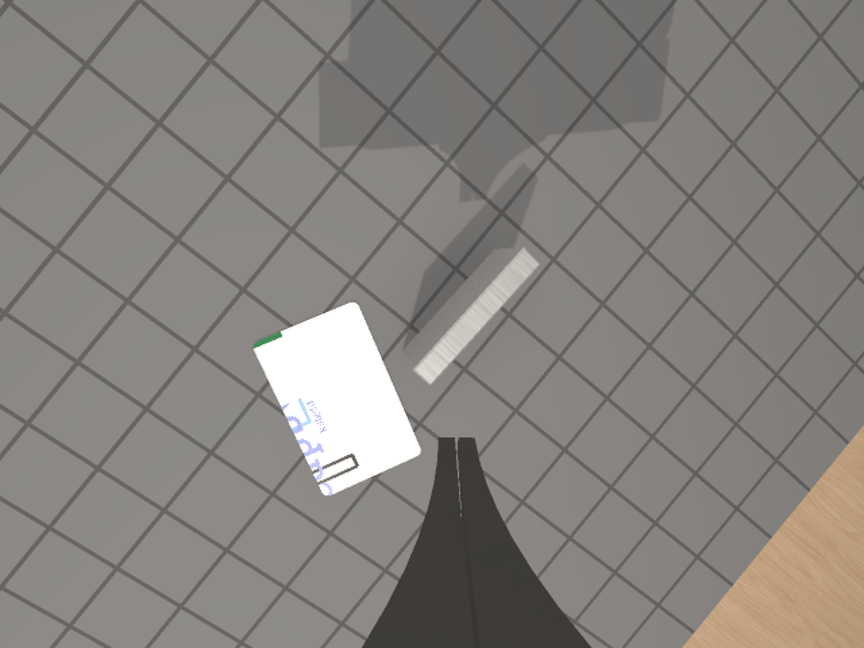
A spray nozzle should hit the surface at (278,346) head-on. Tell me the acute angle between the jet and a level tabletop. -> 90 deg
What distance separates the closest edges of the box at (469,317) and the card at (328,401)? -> 1.1 centimetres
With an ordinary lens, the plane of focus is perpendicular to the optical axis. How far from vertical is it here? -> 79 deg
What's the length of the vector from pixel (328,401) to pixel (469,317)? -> 8.9 centimetres
